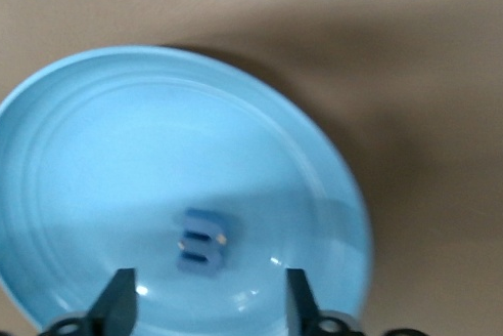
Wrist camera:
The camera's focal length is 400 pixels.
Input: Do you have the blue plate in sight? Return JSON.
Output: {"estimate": true}
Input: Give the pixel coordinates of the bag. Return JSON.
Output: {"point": null}
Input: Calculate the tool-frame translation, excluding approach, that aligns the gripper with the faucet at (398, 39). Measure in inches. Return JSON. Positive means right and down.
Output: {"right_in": null, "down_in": null}
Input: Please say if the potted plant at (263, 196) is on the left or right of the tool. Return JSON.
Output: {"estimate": null}
